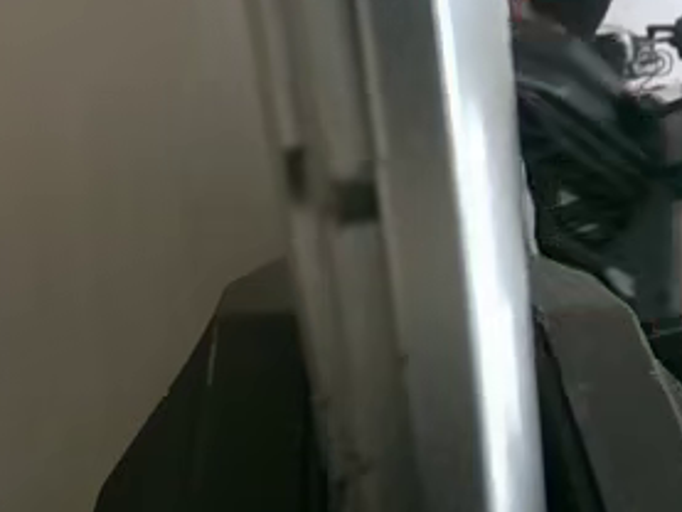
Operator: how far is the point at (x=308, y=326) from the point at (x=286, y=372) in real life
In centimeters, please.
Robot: 1.0 centimeters
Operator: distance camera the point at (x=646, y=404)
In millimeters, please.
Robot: 69 millimeters
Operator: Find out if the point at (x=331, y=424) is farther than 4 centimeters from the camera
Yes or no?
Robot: yes
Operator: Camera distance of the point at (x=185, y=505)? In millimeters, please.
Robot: 63 millimeters
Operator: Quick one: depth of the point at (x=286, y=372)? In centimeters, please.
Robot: 7.0 centimeters
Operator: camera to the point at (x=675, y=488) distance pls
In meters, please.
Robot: 0.064 meters
